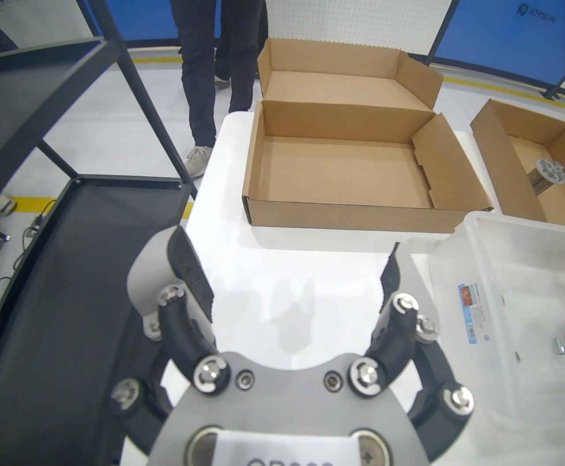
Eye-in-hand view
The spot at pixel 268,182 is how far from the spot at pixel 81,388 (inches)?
20.6 inches.
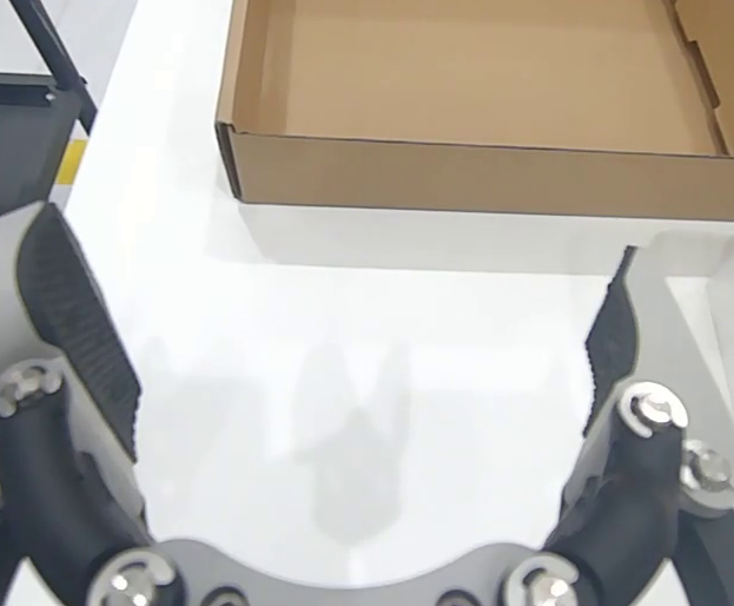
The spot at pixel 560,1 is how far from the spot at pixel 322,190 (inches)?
9.5 inches.
